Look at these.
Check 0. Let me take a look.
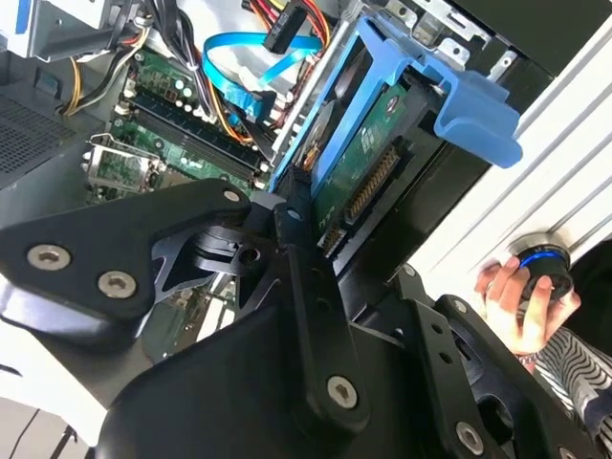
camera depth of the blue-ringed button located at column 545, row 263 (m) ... 0.419
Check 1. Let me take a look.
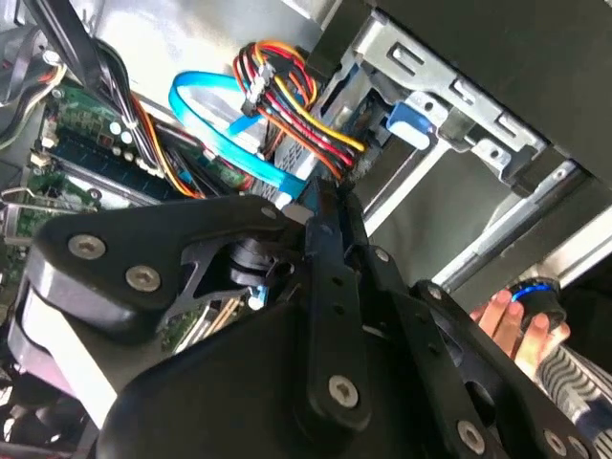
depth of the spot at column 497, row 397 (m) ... 0.092
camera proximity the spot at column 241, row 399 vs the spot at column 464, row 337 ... spot at column 241, row 399
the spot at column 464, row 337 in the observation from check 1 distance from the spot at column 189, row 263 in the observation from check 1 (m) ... 0.076
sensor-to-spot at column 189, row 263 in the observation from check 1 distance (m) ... 0.094
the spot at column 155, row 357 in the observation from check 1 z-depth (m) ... 0.070
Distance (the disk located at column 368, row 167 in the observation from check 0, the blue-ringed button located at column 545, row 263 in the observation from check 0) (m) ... 0.399
